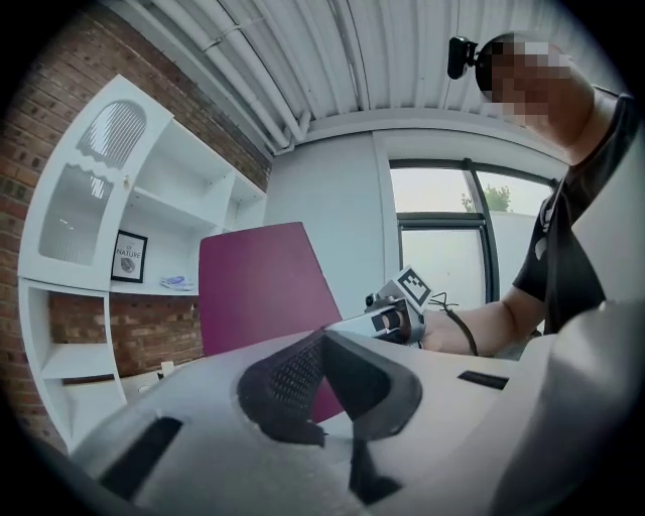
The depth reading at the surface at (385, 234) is 1009 mm.
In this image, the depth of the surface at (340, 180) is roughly 1204 mm.
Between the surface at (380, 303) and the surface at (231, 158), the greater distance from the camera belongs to the surface at (231, 158).
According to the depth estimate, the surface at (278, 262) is 220 mm from the camera.
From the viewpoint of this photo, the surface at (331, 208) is 1173 mm away.
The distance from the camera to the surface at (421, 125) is 1006 mm.
